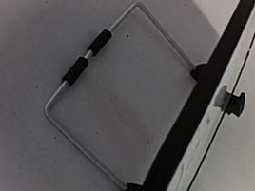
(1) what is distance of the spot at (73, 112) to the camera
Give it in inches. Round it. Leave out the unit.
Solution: 10
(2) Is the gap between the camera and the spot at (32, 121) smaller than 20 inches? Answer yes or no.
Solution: yes
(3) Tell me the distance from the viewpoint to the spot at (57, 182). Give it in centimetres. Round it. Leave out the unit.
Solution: 24
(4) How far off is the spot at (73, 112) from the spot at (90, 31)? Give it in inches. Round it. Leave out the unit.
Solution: 3
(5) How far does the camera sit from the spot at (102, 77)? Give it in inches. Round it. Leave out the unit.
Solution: 11
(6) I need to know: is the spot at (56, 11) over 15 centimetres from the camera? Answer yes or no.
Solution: yes
